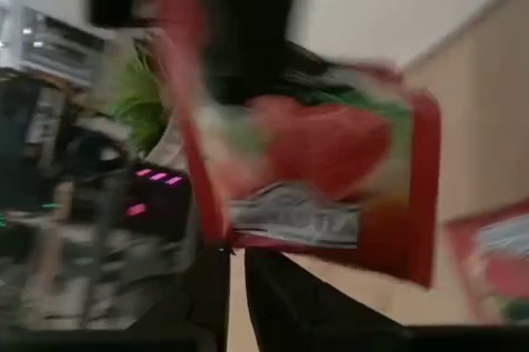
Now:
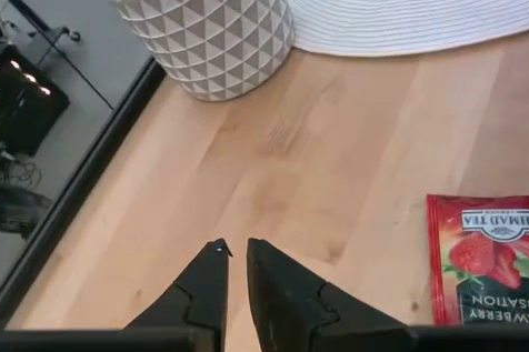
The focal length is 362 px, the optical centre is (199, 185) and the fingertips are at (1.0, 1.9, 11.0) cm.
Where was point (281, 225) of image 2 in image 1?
[331, 274]
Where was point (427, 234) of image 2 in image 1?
[459, 261]
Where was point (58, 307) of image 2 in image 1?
out of view
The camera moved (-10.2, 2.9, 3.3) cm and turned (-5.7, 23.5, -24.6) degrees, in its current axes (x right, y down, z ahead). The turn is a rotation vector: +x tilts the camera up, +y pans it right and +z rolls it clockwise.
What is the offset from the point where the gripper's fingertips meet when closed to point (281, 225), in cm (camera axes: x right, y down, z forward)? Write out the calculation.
Same point in image 1: (331, 274)
Lens distortion: small
Without the rotation = (331, 274) rotated by (5.7, -23.5, 24.6) degrees = (142, 248)
Disparity in x = 142 - 281 = -139 px
Pixels from centre = 142 - 199 = -57 px
Depth = (focal length * move right - pixels from centre * move ahead) / disparity = (362 * (-10.2) - (-57) * 3.3) / (-139) = (-3692.4 - (-188.1)) / (-139) = -3504.3 / (-139) = 25.2 cm
Right of the camera = (x - centre x) * depth / focal length = (281 - 199) * 25.2 / 362 = 5.7 cm
Down from the camera = (y - centre y) * depth / focal length = (225 - 185) * 25.2 / 362 = 2.8 cm
Offset = (right, down, depth) - fingertips = (5.7, 2.8, 25.2) - (1.0, 1.9, 11.0) = (4.7, 0.9, 14.2) cm
Between the fingers? no
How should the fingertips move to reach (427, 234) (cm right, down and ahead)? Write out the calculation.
Same point in image 1: (459, 261)
Lens distortion: small
Without the rotation = (459, 261) rotated by (5.7, -23.5, 24.6) degrees = (241, 271)
Disparity in x = 241 - 427 = -186 px
Pixels from centre = 241 - 199 = 42 px
Depth = (focal length * move right - pixels from centre * move ahead) / disparity = (362 * (-10.2) - 42 * 3.3) / (-186) = (-3692.4 - 138.6) / (-186) = -3831 / (-186) = 20.6 cm
Right of the camera ~ 13.2 cm
Down from the camera ~ 2.8 cm
Offset = (right, down, depth) - fingertips = (13.2, 2.8, 20.6) - (1.0, 1.9, 11.0) = (12.2, 0.9, 9.6) cm
Between the fingers? no
